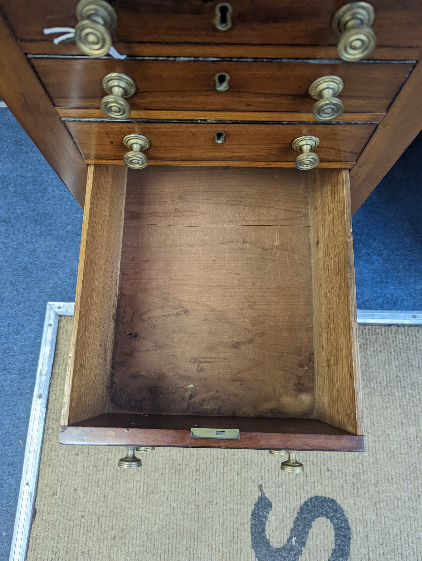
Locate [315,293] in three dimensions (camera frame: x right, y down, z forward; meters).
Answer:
(0.26, 0.03, 0.91)

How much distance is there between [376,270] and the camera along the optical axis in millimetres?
1335

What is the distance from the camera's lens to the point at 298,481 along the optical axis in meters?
1.18

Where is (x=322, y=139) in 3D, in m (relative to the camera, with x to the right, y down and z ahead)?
(0.21, -0.26, 0.69)

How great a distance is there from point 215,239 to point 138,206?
0.22 metres

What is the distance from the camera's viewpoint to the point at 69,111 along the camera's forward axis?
0.63 meters

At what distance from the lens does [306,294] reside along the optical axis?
36.5 inches

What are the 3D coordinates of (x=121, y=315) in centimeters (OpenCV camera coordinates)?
(-22, 9, 92)

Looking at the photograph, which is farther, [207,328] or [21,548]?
[21,548]

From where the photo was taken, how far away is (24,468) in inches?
47.3

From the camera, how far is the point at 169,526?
3.76 feet

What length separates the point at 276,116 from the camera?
624 millimetres

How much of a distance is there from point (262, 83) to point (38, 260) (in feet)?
3.53

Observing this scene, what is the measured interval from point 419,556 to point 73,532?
106 cm

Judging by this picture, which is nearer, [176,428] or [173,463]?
[176,428]

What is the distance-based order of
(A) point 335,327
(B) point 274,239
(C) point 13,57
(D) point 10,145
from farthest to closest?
(D) point 10,145 > (B) point 274,239 > (A) point 335,327 > (C) point 13,57

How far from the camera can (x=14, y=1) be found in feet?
1.50

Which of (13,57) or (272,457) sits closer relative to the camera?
(13,57)

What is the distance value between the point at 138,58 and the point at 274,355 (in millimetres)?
674

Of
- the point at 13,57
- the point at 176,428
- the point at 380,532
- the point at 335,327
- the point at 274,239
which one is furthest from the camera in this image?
the point at 380,532

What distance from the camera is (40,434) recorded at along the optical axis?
4.00 feet

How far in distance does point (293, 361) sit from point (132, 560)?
2.66 feet

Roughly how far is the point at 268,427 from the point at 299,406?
0.65 feet
